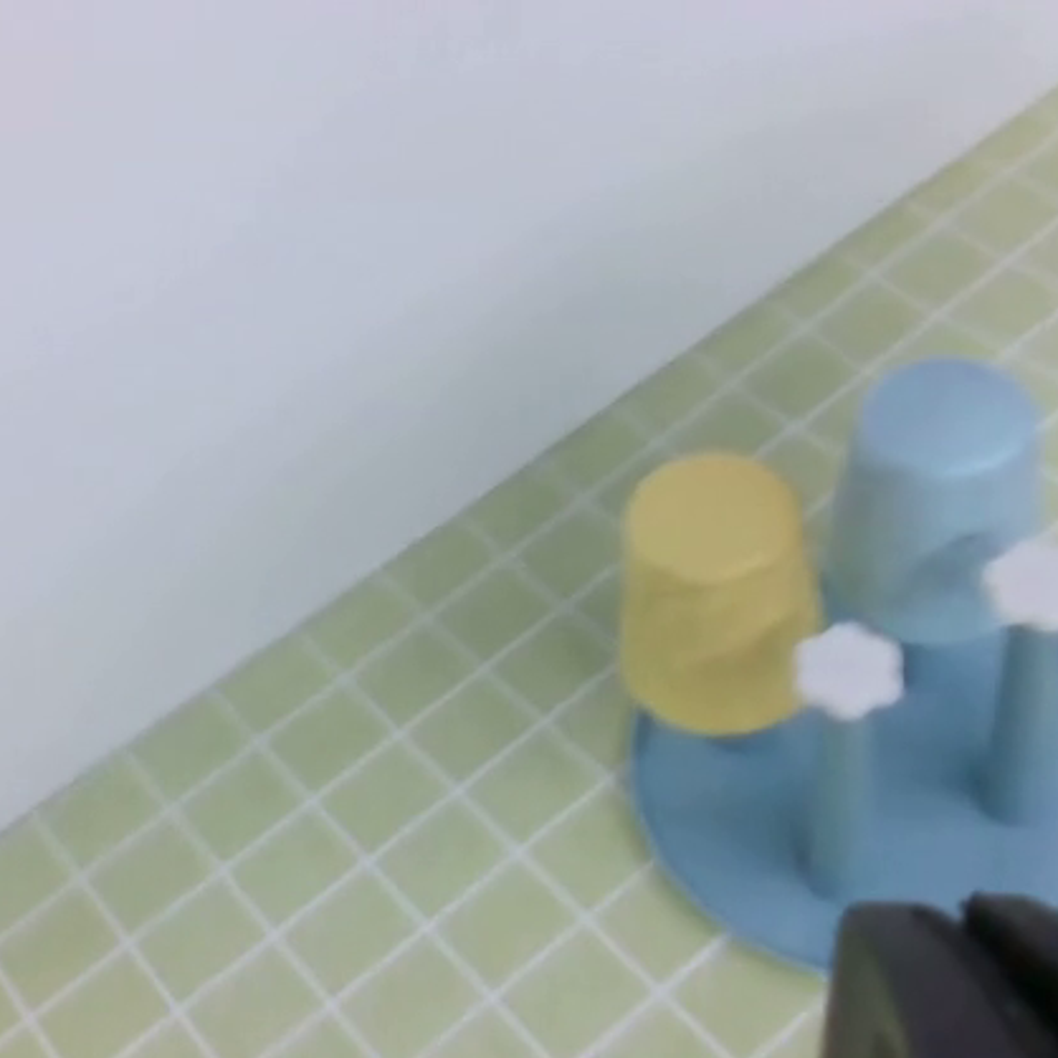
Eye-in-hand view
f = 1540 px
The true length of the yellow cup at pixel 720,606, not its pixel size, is 9.8 cm.
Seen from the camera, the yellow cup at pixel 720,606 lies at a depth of 49.5 cm.
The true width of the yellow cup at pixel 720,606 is 6.4 cm.
